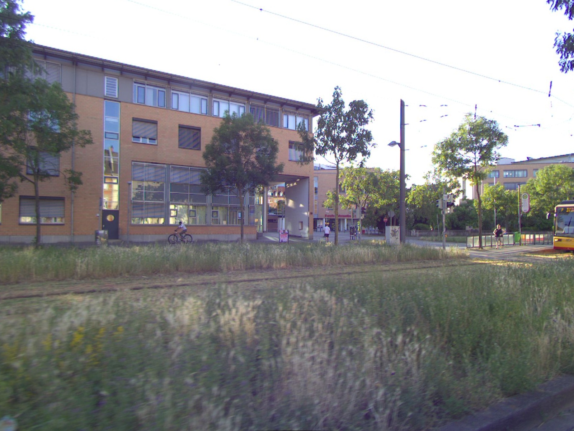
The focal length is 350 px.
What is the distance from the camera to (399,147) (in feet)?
65.6

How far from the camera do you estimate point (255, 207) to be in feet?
134

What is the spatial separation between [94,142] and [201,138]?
28.4 feet

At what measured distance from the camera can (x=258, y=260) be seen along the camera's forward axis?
491 inches

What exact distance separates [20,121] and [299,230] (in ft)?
87.8

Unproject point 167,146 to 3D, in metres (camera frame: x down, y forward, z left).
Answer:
(-5.82, 31.18, 10.44)

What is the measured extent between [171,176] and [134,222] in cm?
490

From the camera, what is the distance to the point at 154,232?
30579mm

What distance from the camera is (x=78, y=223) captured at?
2778 cm

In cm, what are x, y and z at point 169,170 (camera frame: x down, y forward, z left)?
(-379, 3124, 1030)

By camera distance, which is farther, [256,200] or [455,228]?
[455,228]

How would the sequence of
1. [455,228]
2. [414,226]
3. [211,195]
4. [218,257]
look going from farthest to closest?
[414,226] → [455,228] → [211,195] → [218,257]

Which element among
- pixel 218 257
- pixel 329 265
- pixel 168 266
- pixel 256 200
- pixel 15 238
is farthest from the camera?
pixel 256 200

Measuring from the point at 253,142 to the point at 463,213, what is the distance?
51332mm

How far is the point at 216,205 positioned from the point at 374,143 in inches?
809

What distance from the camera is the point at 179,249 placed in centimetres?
1167

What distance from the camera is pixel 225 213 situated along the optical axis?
112ft

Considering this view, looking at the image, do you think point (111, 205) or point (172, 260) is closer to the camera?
point (172, 260)

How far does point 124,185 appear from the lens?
29.4 meters

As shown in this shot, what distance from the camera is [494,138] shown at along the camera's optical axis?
22021mm

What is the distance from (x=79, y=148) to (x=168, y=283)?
2407 centimetres

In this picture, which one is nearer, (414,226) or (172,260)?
(172,260)

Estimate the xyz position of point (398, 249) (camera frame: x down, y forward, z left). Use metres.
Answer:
(1.50, 16.36, -5.20)
